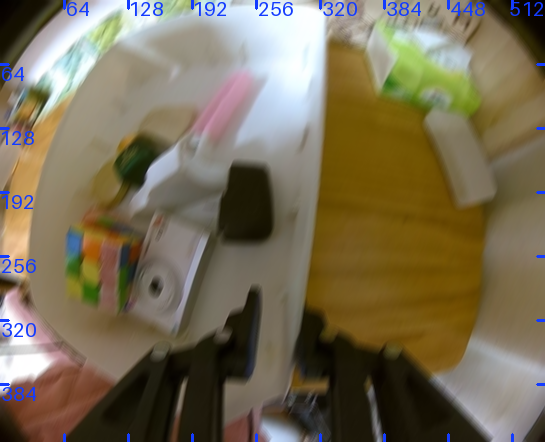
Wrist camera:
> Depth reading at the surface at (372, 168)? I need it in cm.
about 32 centimetres
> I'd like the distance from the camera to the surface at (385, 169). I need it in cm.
about 32 centimetres
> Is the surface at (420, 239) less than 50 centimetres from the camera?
yes
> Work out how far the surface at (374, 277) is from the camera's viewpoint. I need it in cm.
about 30 centimetres
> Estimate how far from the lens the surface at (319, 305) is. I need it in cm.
about 30 centimetres
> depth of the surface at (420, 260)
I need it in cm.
about 30 centimetres
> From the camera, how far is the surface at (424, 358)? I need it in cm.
about 29 centimetres
